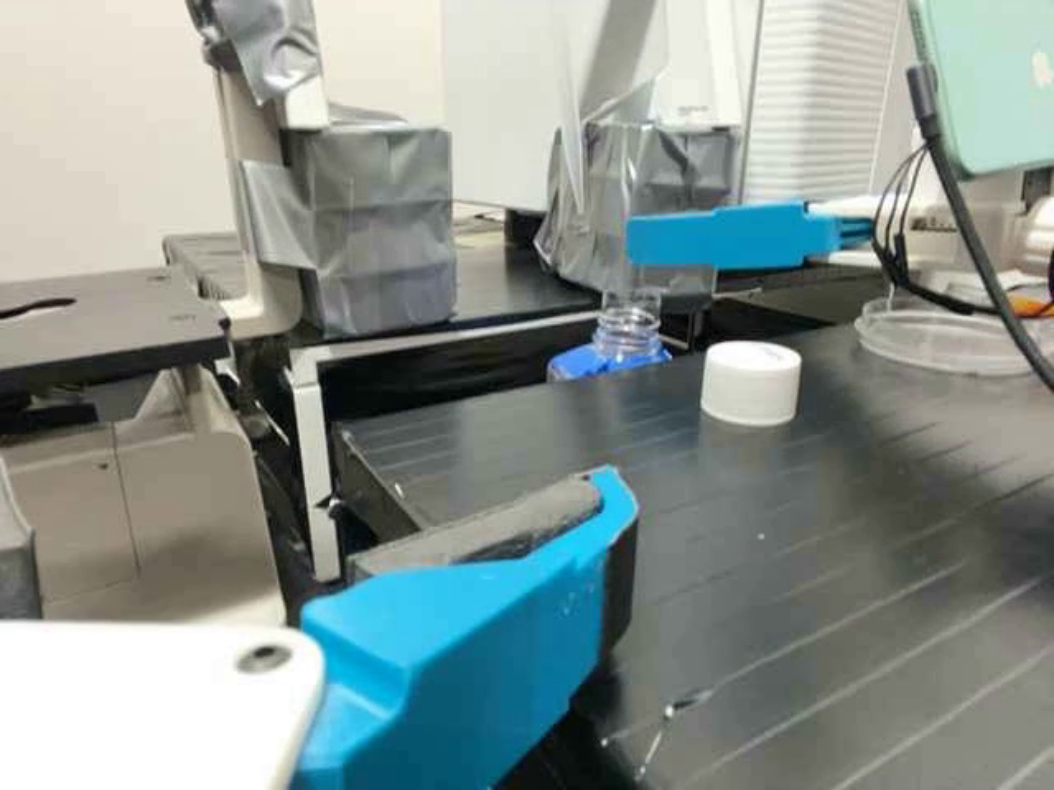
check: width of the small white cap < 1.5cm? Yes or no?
no
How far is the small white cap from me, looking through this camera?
28.7cm
